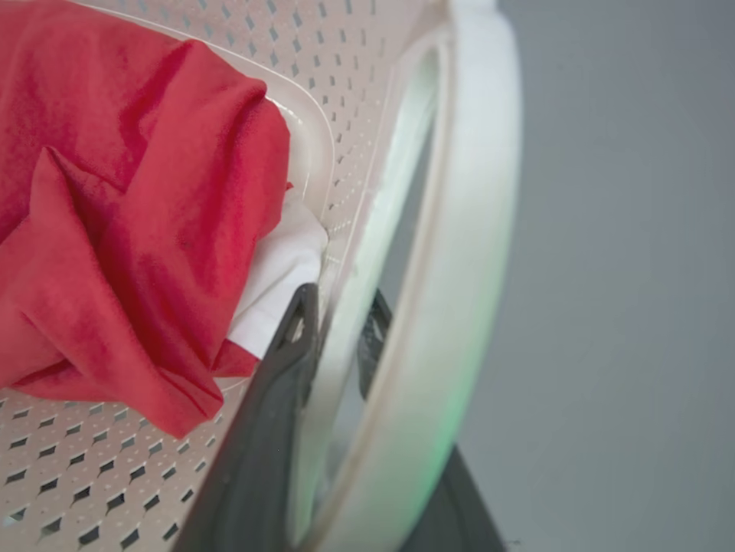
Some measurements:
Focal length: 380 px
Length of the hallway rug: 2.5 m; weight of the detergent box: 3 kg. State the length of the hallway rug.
2.5 m
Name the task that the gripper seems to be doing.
Gripping the basket's rim or handle
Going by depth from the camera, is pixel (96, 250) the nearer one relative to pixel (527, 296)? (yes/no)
Yes
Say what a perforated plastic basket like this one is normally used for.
It is normally used for holding or carrying laundry.
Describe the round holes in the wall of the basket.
The holes in the basket's wall are diamond-shaped, not round.
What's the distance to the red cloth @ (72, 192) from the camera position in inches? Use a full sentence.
From the viewpoint of this photo, the red cloth @ (72, 192) is 6.8 inches away.
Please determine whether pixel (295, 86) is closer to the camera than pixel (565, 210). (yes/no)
Yes
